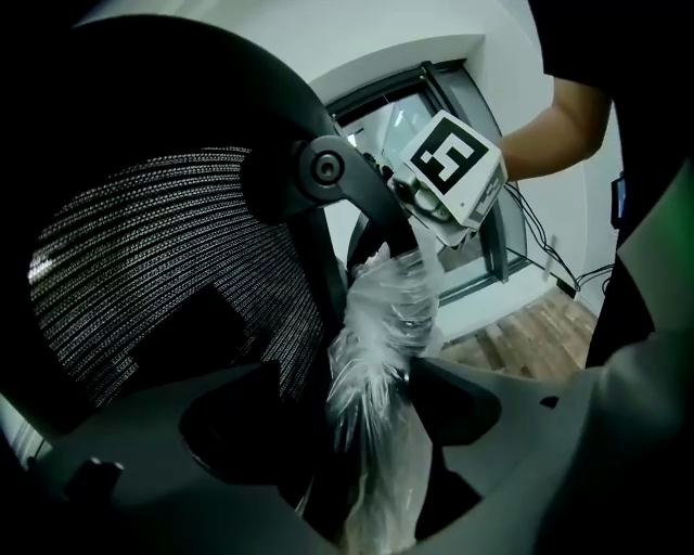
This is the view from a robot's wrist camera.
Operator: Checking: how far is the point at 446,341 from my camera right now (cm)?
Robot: I'd say 105 cm.
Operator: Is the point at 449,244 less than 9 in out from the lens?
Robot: Yes
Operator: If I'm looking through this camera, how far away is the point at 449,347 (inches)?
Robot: I'd estimate 40 in.
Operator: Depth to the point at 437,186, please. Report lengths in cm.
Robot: Somewhere near 12 cm.
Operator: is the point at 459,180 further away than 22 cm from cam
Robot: No
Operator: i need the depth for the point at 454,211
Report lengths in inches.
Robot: The point at 454,211 sits about 4 in away.
